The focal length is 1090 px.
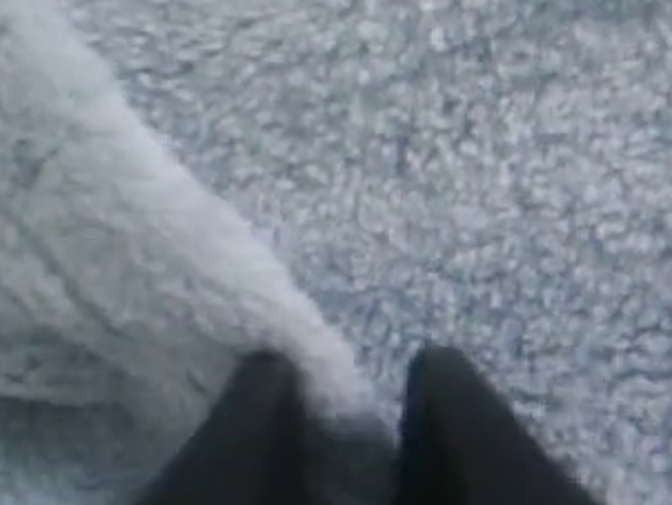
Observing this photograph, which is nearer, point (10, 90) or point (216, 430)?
point (216, 430)

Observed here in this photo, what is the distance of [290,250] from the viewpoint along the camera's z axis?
135mm

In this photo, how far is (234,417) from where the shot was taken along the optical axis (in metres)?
0.099

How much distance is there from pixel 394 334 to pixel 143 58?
4.9 centimetres

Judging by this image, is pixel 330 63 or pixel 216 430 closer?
pixel 216 430

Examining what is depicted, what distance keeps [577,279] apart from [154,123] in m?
0.056

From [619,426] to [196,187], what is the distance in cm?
5.8

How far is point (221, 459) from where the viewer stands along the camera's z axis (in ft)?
0.298

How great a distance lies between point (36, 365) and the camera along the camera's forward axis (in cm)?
14.3

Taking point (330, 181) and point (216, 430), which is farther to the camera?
point (330, 181)

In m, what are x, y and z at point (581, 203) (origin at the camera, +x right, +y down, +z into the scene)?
(0.029, -0.006, 0.129)

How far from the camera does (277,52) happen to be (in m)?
0.137

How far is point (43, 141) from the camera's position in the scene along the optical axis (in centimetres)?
14.1

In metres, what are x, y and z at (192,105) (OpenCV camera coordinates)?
(-0.018, -0.019, 0.139)

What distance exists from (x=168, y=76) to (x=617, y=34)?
5.7 cm

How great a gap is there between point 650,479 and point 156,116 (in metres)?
0.074

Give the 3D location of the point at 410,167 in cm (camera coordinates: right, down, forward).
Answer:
(0.9, -1.0, 13.4)

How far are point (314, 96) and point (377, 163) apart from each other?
0.038ft

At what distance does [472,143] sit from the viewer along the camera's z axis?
0.435 ft

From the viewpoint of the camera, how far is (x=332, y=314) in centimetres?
13.3

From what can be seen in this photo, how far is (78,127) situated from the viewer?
0.460 feet
